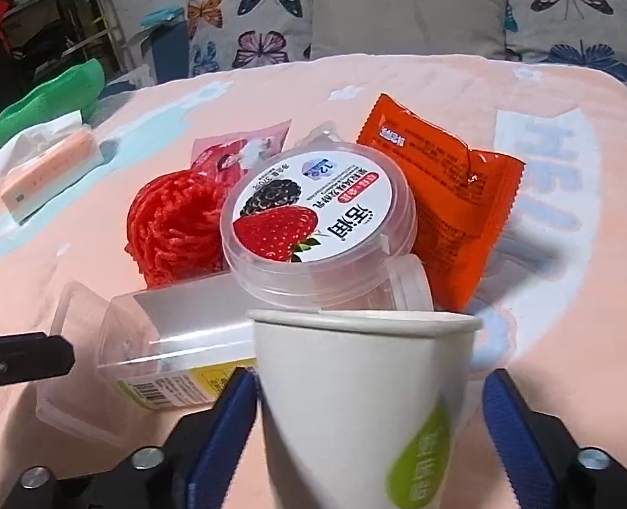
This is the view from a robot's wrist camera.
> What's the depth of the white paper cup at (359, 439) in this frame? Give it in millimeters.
About 93 millimetres
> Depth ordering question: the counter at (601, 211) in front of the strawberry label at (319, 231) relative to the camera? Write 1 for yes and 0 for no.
0
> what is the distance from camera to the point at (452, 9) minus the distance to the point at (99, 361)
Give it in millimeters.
About 747 millimetres
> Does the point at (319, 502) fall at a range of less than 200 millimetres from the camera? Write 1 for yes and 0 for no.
1
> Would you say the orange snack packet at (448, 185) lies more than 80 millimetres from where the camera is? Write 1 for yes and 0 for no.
1
